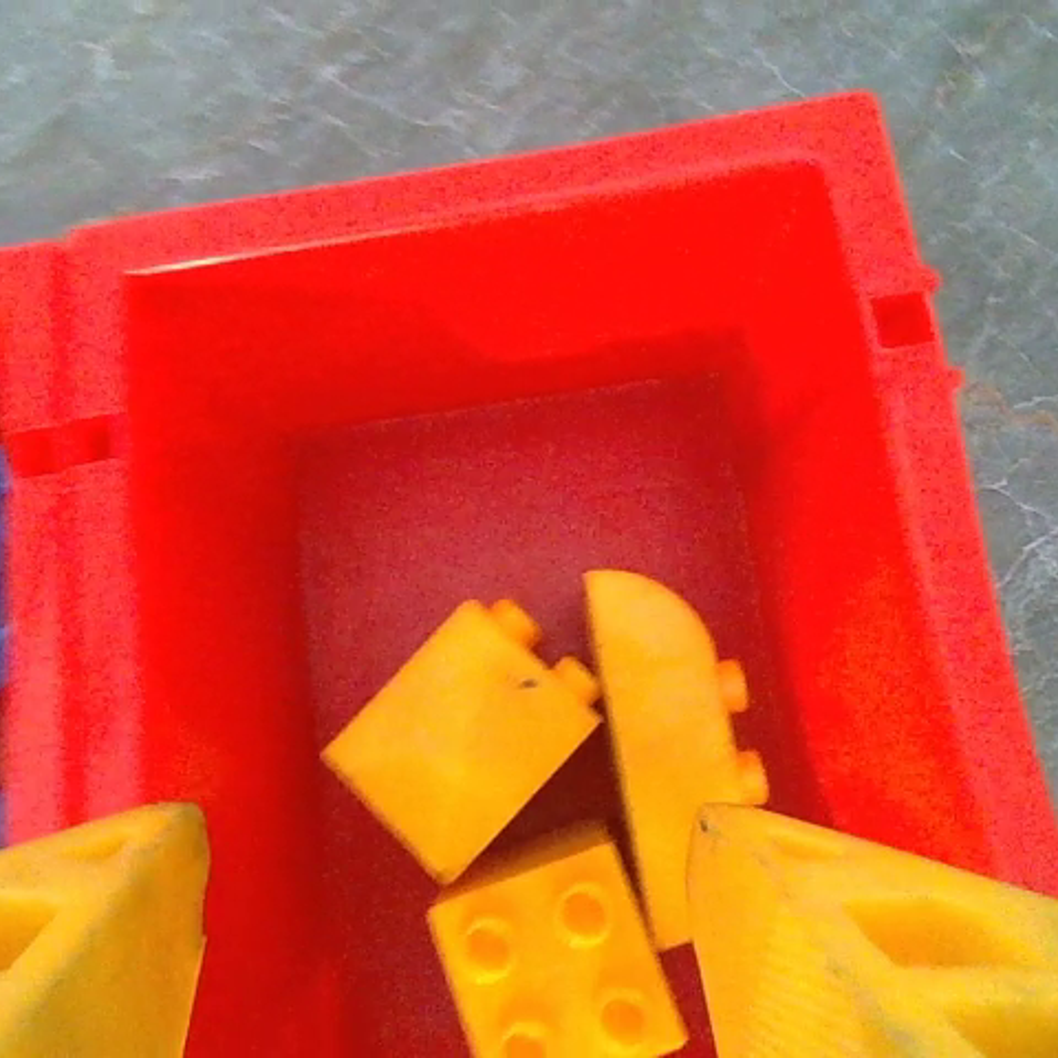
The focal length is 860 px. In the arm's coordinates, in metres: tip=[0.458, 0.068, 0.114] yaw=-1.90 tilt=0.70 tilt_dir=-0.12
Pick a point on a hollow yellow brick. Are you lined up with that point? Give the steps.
Hollow yellow brick: at (552, 968)
Going straight down, the gripper lands at: (504, 801)
Error right in the picture ≈ 0.007 m
Error up in the picture ≈ -0.025 m
Picture right, in the arm's axes = (cos(yaw), sin(yaw)) = (cos(-1.90), sin(-1.90)) = (-0.323, -0.946)
Picture up, in the arm's axes = (-sin(yaw), cos(yaw)) = (0.946, -0.323)
Move = error right × picture right + error up × picture up = 0.007 × (-0.323, -0.946) + (-0.025) × (0.946, -0.323) = (-0.026, 0.001) m
New position = tip + move = (0.458, 0.068) + (-0.026, 0.001) = (0.432, 0.069) m
Distance to move = √((-0.026)² + 0.001²) = 0.026 m
Lined up (within 0.02 m)? 0.026 ≥ 0.02, so no
